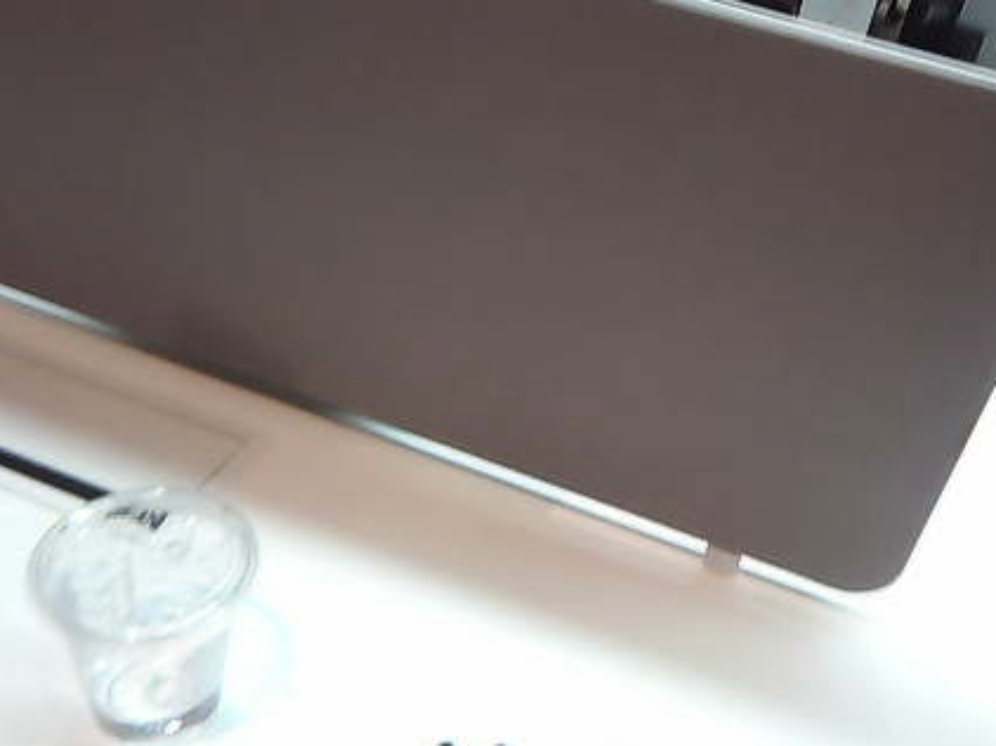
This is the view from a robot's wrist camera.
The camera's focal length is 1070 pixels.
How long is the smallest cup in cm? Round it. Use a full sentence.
Lengthwise, the smallest cup comes in at around 12 cm.
